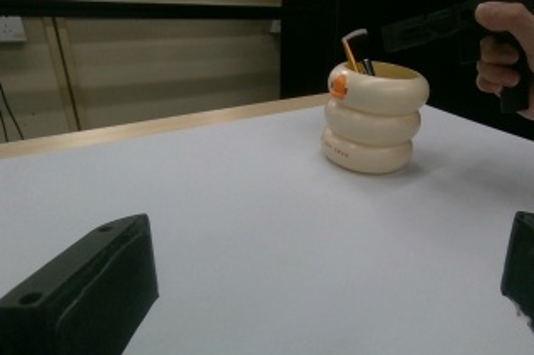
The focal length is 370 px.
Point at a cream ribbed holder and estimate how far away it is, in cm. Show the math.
Position in the image: (375, 103)
Edge pixels: (324, 111), (420, 123)
Apparent size = √((420 − 324)² + (123 − 111)²) = 97 px
Actual size ≈ 9.7 cm
Distance = focal length × actual size / apparent size = 370 × 9.7 / 97 = 37.0 cm
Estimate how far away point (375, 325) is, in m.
0.219
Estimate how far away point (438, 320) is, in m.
0.226
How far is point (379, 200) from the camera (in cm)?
34.4
